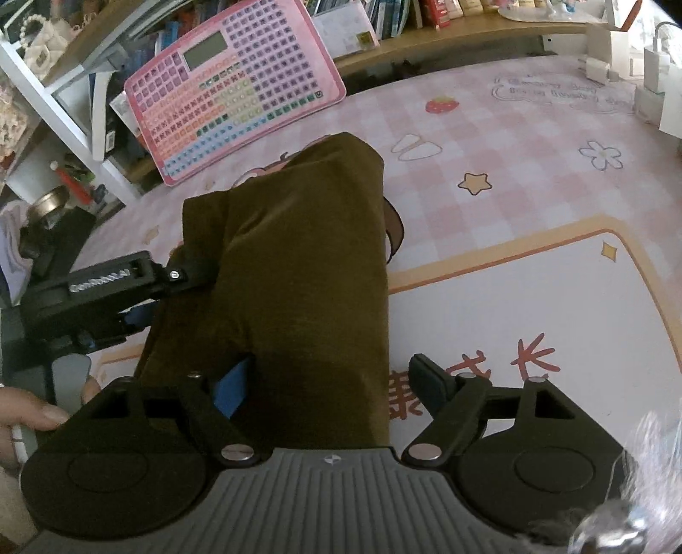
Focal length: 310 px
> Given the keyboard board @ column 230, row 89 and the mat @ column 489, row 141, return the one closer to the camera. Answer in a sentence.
For the keyboard board @ column 230, row 89 versus the mat @ column 489, row 141, closer to the camera is the mat.
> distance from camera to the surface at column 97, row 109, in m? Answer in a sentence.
The camera is separated from the surface at column 97, row 109 by 0.367 meters.
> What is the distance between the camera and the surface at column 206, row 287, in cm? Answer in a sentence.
Looking through the camera, the surface at column 206, row 287 is about 19.5 centimeters away.
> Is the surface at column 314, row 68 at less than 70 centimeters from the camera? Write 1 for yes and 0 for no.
1
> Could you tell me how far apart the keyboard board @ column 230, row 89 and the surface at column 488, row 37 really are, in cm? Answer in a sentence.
The estimated distance from the surface at column 488, row 37 to the keyboard board @ column 230, row 89 is 37.8 centimeters.
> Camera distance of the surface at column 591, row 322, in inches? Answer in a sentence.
Along the camera's viewing axis, the surface at column 591, row 322 is 5.0 inches out.
